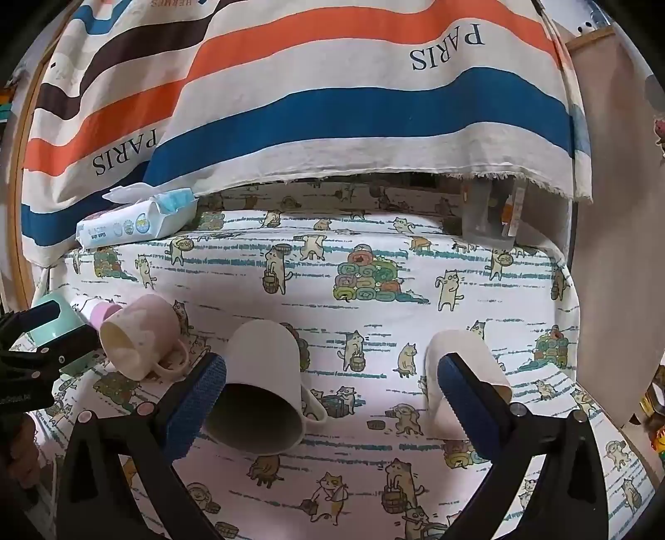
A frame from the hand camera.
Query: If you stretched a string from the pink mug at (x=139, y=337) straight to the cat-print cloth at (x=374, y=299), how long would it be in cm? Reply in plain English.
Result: Best guess: 26.5 cm.
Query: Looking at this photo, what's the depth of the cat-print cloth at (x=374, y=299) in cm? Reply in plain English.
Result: It's about 27.9 cm away.
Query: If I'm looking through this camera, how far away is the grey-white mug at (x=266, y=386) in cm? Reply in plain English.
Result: Looks like 15.6 cm.
